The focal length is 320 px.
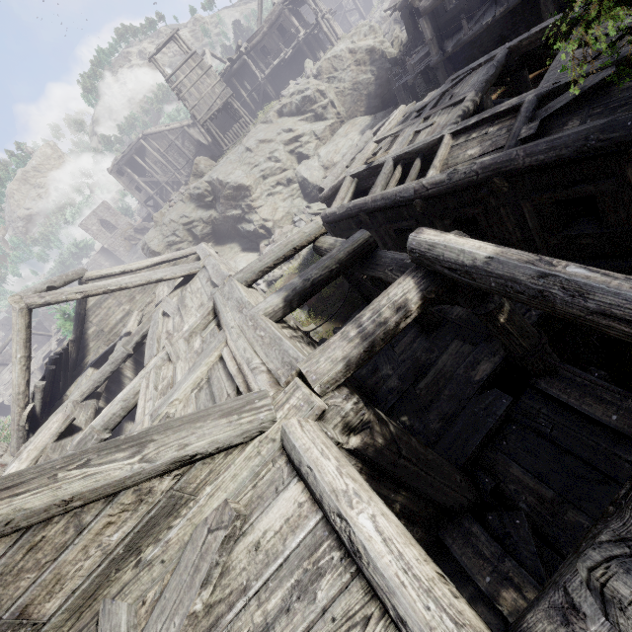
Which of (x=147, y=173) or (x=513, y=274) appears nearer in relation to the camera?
(x=513, y=274)

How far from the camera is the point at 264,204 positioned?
21594mm

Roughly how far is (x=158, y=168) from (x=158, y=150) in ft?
7.75

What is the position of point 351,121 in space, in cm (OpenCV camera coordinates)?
(266, -1475, 2402)

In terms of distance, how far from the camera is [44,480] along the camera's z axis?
7.95 feet

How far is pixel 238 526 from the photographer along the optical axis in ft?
8.40

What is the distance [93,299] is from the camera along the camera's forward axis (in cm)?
1420

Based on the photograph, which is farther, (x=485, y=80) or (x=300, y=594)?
(x=485, y=80)

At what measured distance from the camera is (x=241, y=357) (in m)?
4.26

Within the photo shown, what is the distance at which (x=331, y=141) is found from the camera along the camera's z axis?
76.0 ft

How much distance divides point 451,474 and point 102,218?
214 ft

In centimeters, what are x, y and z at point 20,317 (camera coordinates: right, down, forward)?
(-883, 4, 944)

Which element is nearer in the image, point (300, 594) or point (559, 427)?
point (300, 594)

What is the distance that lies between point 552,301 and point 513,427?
300 cm

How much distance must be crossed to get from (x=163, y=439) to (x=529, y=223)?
329 inches

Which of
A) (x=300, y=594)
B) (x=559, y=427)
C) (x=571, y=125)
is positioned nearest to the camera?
(x=300, y=594)

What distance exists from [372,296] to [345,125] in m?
21.0

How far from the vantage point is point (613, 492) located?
140 inches

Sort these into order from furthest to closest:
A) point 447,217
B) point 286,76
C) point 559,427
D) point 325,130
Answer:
point 286,76 > point 325,130 > point 447,217 > point 559,427

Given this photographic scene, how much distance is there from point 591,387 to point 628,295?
9.14 feet

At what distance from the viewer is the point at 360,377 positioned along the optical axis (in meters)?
7.01

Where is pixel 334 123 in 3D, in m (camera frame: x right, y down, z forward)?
(1.36, -14.33, 23.58)

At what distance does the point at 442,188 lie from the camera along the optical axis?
7.87 m
